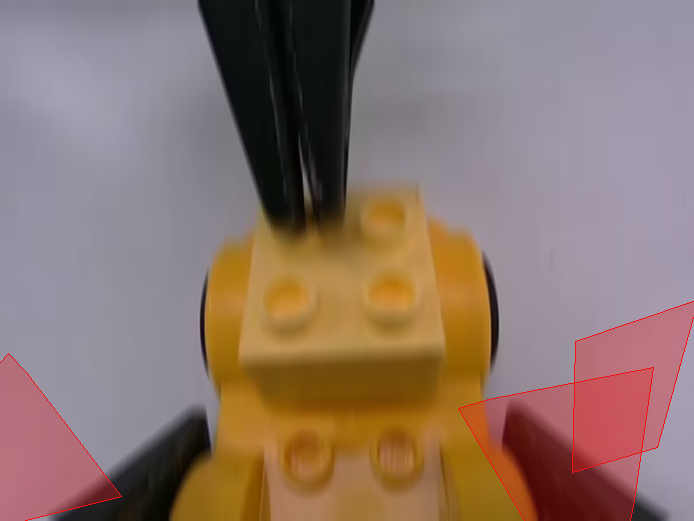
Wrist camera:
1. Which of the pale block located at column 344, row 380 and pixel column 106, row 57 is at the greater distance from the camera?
Pixel column 106, row 57
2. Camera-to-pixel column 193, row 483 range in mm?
~73 mm
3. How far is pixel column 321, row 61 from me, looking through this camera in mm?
~62 mm
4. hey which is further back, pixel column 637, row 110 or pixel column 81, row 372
Pixel column 637, row 110
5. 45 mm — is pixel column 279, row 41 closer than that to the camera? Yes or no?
No
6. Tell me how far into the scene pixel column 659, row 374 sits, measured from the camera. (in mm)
~108 mm
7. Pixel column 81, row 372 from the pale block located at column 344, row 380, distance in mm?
~80 mm
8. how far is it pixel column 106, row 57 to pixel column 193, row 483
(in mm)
~194 mm
